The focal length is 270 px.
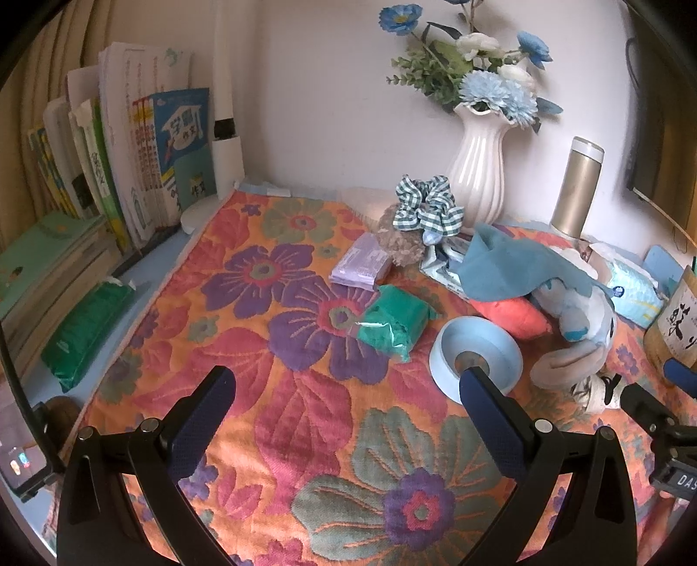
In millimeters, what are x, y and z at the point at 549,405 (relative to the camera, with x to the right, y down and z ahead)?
(148, 83, 139)

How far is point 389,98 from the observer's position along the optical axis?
0.326 m

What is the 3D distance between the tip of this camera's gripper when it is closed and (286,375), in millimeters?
52

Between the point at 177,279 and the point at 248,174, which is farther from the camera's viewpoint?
the point at 248,174

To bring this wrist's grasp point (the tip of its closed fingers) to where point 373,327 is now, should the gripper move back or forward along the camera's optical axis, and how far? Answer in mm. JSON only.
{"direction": "forward", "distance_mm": 40}

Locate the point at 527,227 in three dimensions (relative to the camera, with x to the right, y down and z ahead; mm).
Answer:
(304, -105, 363)

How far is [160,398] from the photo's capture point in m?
0.136

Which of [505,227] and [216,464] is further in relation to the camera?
[505,227]

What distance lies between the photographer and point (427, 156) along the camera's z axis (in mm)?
380

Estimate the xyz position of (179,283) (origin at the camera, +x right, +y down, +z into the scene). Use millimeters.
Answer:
(-160, -7, 223)

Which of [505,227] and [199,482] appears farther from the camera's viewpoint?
[505,227]

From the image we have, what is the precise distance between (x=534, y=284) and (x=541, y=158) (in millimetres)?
389

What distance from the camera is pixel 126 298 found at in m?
0.208

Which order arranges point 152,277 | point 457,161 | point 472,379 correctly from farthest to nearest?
1. point 457,161
2. point 152,277
3. point 472,379

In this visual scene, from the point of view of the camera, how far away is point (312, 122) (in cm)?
36.2

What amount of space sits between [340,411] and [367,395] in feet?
0.065

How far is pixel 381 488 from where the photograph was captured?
0.359 ft

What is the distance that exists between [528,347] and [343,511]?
18.4 centimetres

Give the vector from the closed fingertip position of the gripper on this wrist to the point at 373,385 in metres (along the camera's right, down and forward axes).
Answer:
(0.018, 0.025, 0.029)

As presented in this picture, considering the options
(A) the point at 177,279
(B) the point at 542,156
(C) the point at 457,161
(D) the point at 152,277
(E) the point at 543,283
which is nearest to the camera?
(E) the point at 543,283

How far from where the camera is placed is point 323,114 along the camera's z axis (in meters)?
0.352

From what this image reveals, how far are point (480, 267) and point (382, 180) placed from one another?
30.8cm

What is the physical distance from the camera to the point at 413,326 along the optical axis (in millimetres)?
169

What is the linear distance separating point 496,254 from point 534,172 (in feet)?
1.225

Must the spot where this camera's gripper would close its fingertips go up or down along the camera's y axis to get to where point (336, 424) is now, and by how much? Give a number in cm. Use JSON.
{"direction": "down", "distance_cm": 4.1}

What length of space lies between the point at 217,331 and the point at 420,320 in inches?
5.86

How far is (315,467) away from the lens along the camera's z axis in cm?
11.7
